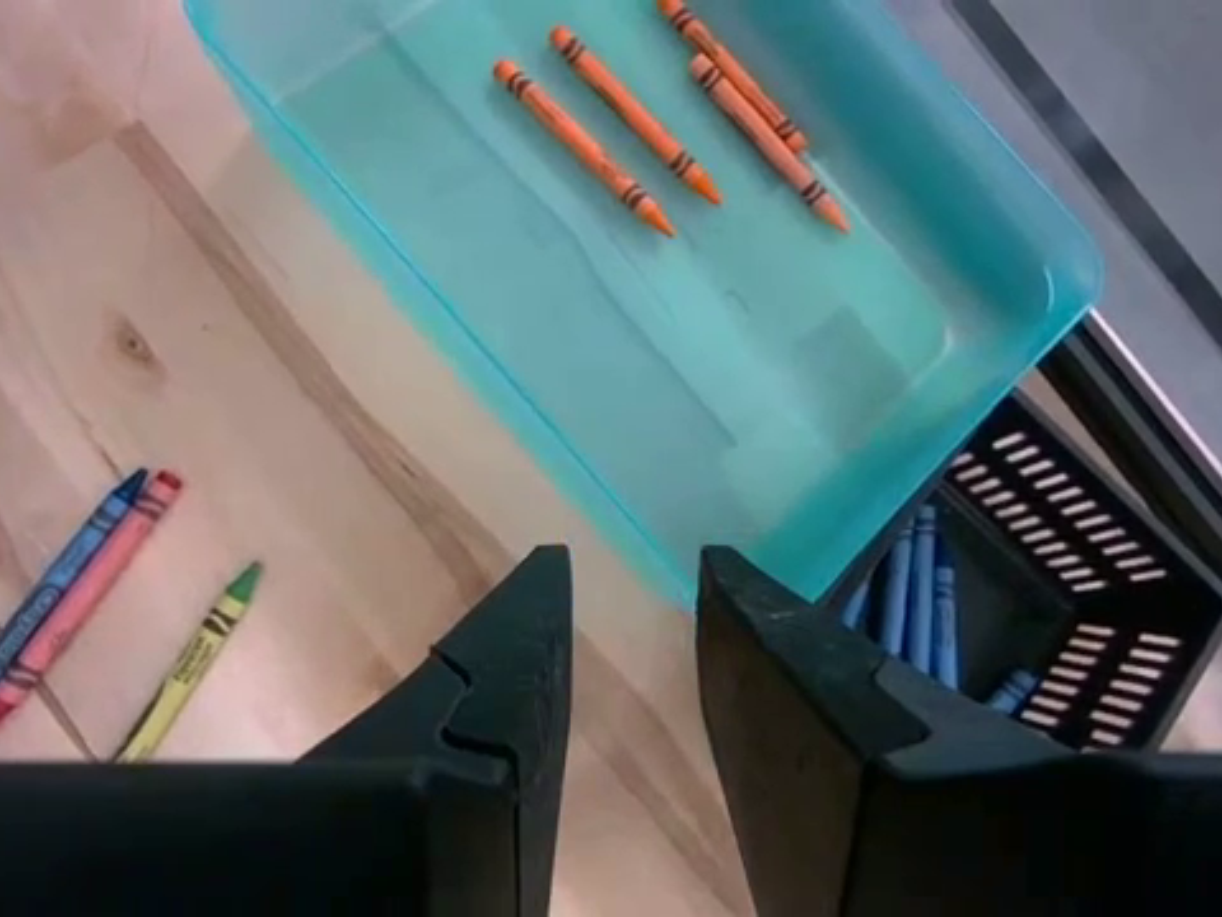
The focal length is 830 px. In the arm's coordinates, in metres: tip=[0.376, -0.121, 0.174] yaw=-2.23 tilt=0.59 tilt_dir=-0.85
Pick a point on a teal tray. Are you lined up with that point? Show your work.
Teal tray: pixel (958, 179)
Going straight down, the gripper lands at: (534, 621)
Offset right in the picture ~ 0.148 m
Offset up in the picture ~ 0.157 m
Picture right, in the arm's axes = (cos(yaw), sin(yaw)) = (cos(-2.23), sin(-2.23)) = (-0.612, -0.790)
Picture up, in the arm's axes = (-sin(yaw), cos(yaw)) = (0.790, -0.612)
Move = offset right * picture right + offset up * picture up = 0.148 * (-0.612, -0.790) + 0.157 * (0.790, -0.612) = (0.033, -0.213) m
Target = tip + move = (0.376, -0.121) + (0.033, -0.213) = (0.409, -0.334) m
Distance to move = sqrt(0.033**2 + (-0.213)**2) = 0.216 m
Lined up (within 0.02 m)? 0.216 >= 0.02, so no
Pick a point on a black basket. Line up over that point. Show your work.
Black basket: pixel (1085, 599)
Going straight down, the gripper lands at: (534, 621)
Offset right in the picture ~ 0.207 m
Offset up in the picture ~ 0.009 m
Picture right, in the arm's axes = (cos(yaw), sin(yaw)) = (cos(-2.23), sin(-2.23)) = (-0.612, -0.790)
Picture up, in the arm's axes = (-sin(yaw), cos(yaw)) = (0.790, -0.612)
Move = offset right * picture right + offset up * picture up = 0.207 * (-0.612, -0.790) + 0.009 * (0.790, -0.612) = (-0.120, -0.169) m
Target = tip + move = (0.376, -0.121) + (-0.120, -0.169) = (0.256, -0.290) m
Distance to move = sqrt((-0.120)**2 + (-0.169)**2) = 0.207 m
Lined up already (within 0.02 m)? 0.207 >= 0.02, so no
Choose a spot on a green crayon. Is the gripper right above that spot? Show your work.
Green crayon: pixel (189, 666)
Going straight down, the gripper lands at: (534, 621)
Offset right in the picture ~ -0.108 m
Offset up in the picture ~ -0.014 m
Picture right, in the arm's axes = (cos(yaw), sin(yaw)) = (cos(-2.23), sin(-2.23)) = (-0.612, -0.790)
Picture up, in the arm's axes = (-sin(yaw), cos(yaw)) = (0.790, -0.612)
Move = offset right * picture right + offset up * picture up = -0.108 * (-0.612, -0.790) + (-0.014) * (0.790, -0.612) = (0.055, 0.094) m
Target = tip + move = (0.376, -0.121) + (0.055, 0.094) = (0.431, -0.027) m
Distance to move = sqrt(0.055**2 + 0.094**2) = 0.109 m
Lined up (within 0.02 m)? 0.109 >= 0.02, so no
